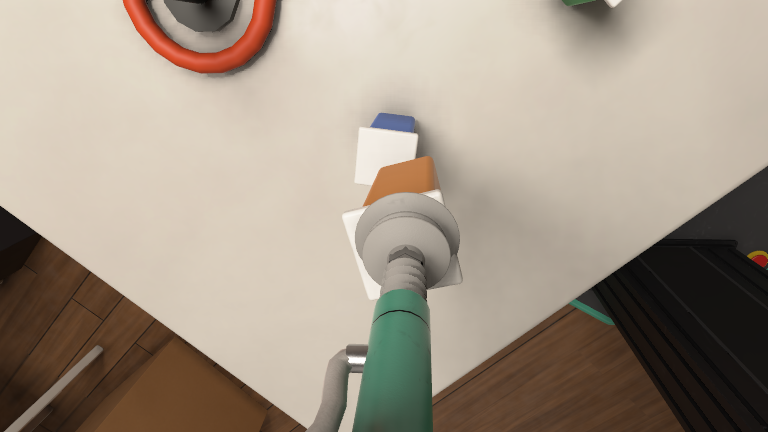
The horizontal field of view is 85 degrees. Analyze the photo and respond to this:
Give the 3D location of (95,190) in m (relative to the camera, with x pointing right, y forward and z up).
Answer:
(-0.313, 0.456, 0.028)

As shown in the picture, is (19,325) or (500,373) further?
(19,325)

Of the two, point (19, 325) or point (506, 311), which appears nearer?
point (506, 311)

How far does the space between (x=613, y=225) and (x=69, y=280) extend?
5.406 feet

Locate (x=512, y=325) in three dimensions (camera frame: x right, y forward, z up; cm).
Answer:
(14.4, 47.3, -12.3)

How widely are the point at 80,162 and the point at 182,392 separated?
116.2 cm

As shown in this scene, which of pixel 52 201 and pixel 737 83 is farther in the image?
pixel 52 201

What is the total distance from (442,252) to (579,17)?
29.3 centimetres

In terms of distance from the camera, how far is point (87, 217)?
471 millimetres

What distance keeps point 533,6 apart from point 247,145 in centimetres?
28.9

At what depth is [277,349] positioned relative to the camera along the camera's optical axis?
1.703 ft

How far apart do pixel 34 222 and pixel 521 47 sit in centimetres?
55.1

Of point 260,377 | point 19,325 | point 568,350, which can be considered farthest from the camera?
point 19,325

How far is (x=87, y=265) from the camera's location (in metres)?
0.496

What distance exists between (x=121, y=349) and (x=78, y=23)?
4.827 feet

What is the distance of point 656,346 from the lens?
683 millimetres

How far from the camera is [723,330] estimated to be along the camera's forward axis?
0.643 m

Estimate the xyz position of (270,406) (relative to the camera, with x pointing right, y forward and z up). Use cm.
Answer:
(-42.2, 156.4, -70.8)

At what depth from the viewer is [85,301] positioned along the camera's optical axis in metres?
1.451

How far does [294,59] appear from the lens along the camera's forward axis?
38.4 centimetres

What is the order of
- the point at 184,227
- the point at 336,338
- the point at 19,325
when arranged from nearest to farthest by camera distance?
the point at 184,227
the point at 336,338
the point at 19,325

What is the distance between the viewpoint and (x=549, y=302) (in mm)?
458

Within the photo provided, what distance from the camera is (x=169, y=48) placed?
37.4 centimetres
